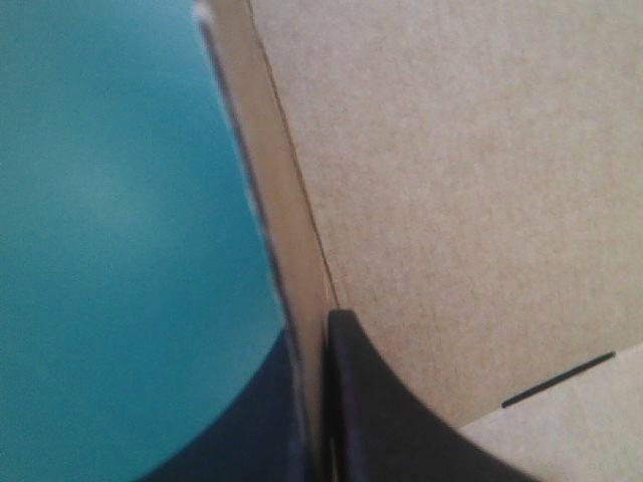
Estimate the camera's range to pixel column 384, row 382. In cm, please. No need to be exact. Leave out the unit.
8

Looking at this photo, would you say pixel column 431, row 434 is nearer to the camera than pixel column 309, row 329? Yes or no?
yes

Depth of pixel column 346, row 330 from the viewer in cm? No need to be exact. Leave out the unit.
10

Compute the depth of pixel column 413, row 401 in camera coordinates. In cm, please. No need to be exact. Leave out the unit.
8

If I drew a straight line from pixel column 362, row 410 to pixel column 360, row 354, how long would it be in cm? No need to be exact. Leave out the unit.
2

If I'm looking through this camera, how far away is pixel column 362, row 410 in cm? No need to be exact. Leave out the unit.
8

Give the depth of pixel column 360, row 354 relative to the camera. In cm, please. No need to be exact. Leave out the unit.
9

